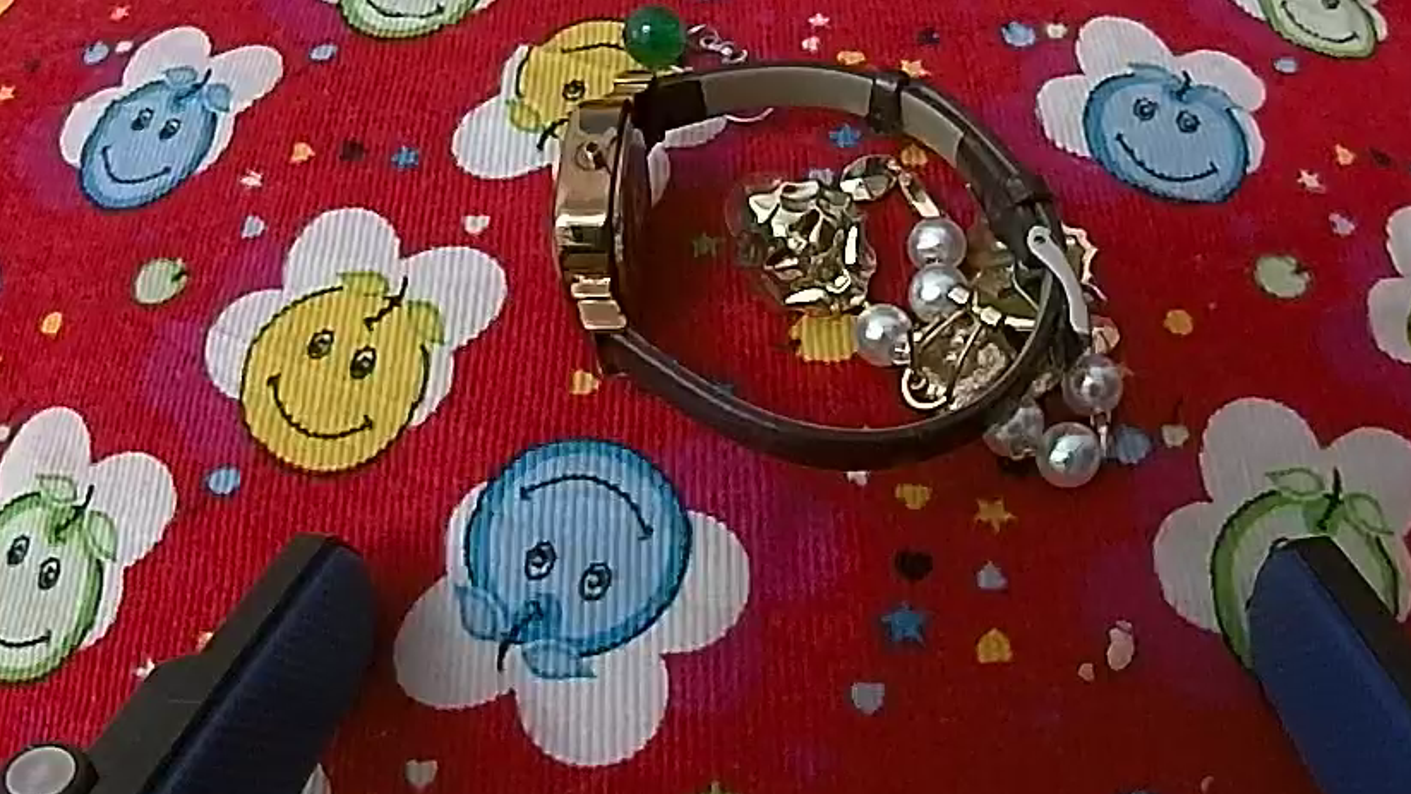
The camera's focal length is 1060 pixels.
**Question:** would the wristwatch be more than 0.09 meters across
**Answer:** No

**Question:** For this image, determine the depth of the wristwatch.
**Answer:** 0.130 meters

